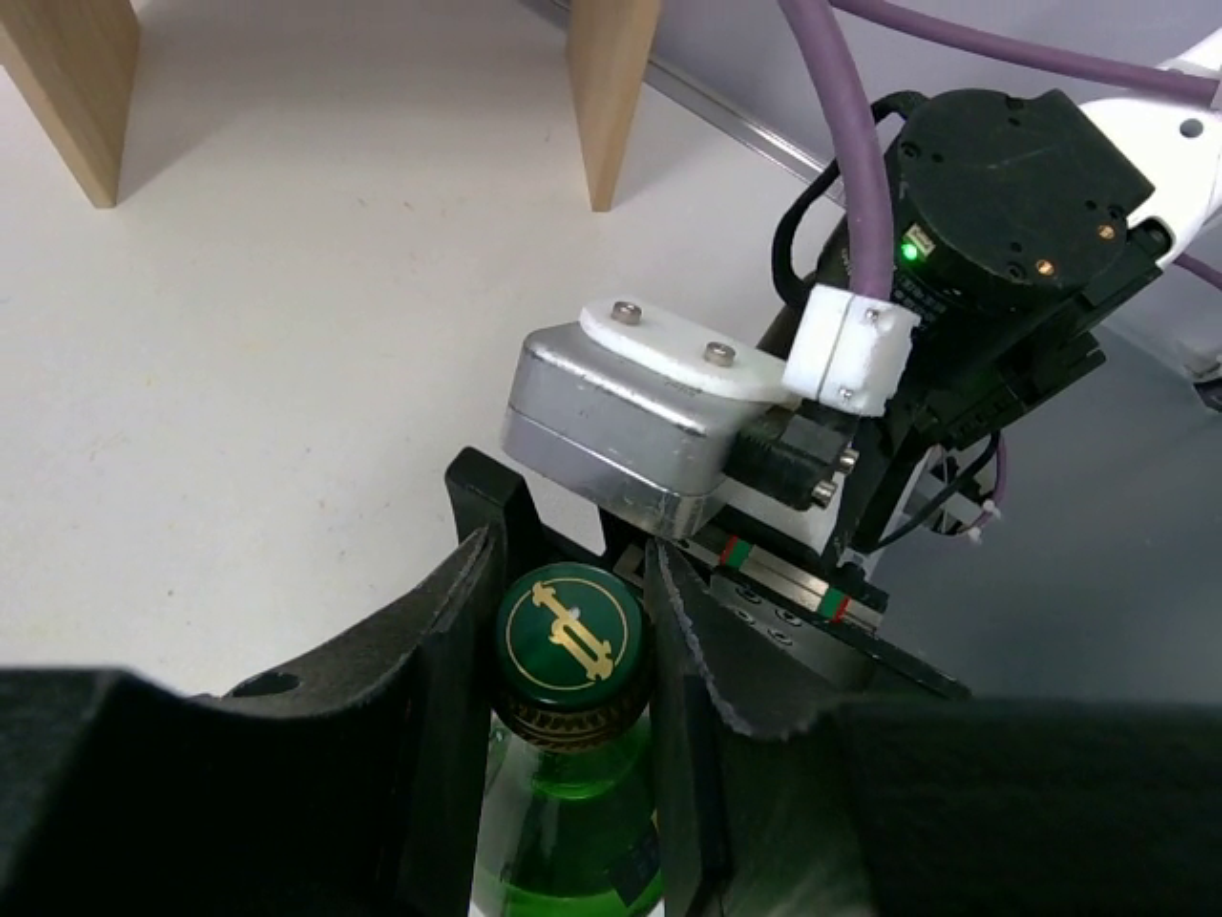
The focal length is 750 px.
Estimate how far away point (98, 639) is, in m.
0.446
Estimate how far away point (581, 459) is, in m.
0.133
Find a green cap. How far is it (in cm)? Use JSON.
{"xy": [575, 667], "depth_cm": 11.2}
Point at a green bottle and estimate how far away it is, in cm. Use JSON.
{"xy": [566, 822], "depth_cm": 13.0}
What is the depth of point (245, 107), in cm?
62.1
